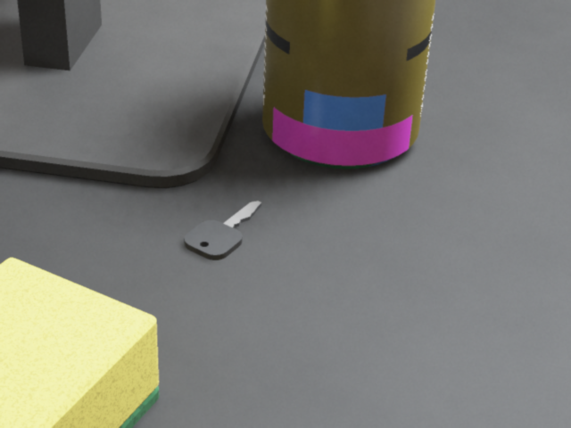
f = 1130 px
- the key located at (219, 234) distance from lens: 0.491 m
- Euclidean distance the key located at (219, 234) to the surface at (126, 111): 0.103 m
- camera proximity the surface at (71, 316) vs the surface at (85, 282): The surface at (71, 316)
